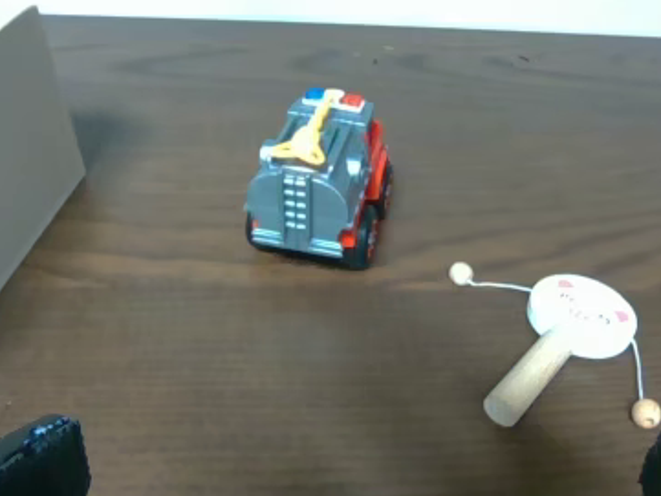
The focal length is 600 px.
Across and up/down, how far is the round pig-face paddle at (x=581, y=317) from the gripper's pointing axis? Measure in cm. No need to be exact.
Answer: Right 10cm, down 7cm
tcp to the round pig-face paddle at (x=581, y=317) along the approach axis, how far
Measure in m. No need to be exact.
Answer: 0.16m
